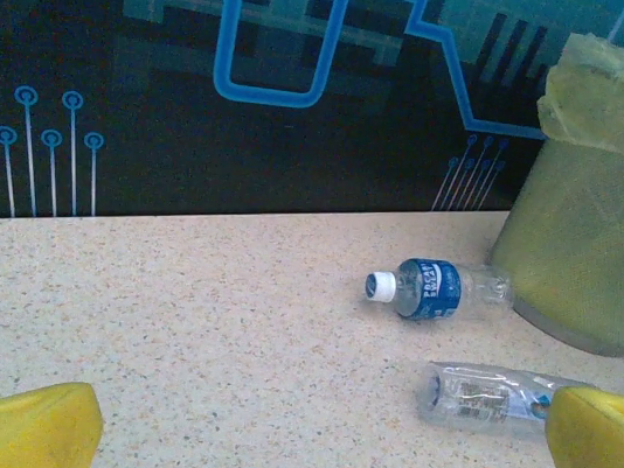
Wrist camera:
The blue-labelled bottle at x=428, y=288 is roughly 5.9 cm across.
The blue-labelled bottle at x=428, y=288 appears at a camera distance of 45.2 cm.
